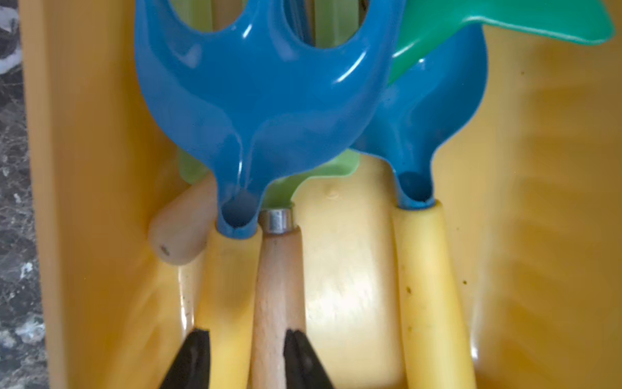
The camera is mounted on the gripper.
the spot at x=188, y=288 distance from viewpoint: 149 mm
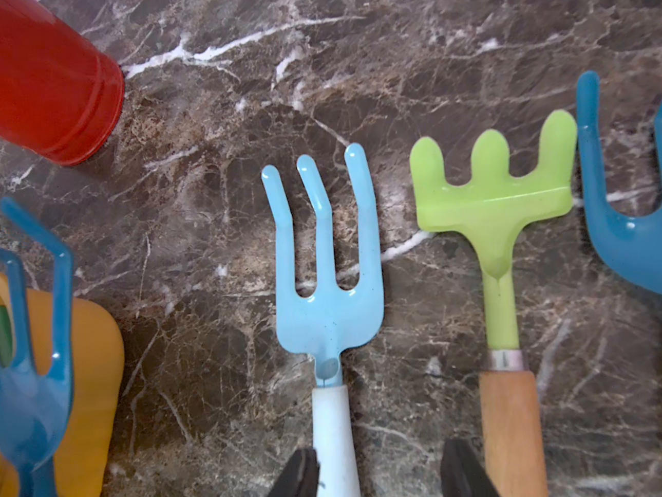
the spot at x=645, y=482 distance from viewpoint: 121 mm
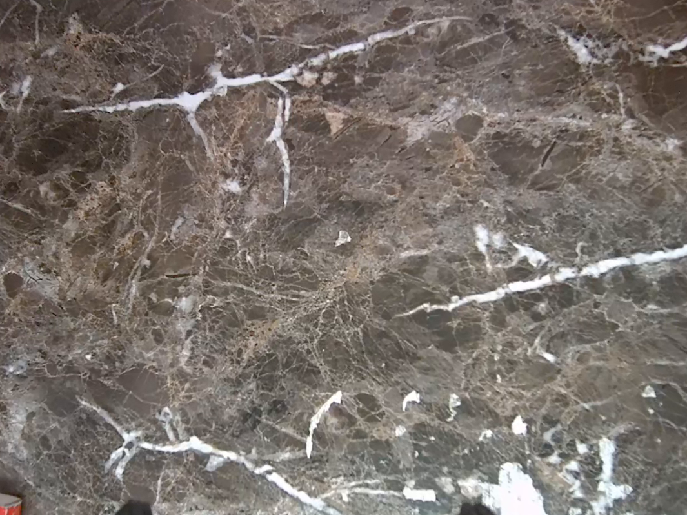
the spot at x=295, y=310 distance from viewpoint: 273 mm
